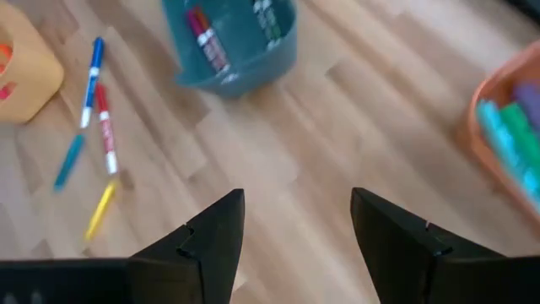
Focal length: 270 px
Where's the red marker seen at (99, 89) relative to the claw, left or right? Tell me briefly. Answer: Left, judging by the image.
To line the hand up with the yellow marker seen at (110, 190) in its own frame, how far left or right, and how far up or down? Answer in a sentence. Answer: Go 0.236m to the left and 0.123m down.
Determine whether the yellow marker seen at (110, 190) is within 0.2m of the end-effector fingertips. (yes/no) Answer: No.
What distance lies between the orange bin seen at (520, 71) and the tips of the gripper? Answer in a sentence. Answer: The gap is 0.263m.
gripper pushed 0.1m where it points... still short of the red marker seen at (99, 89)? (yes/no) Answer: Yes.
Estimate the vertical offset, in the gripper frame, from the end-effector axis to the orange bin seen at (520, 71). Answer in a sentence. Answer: Shift 0.038m up.
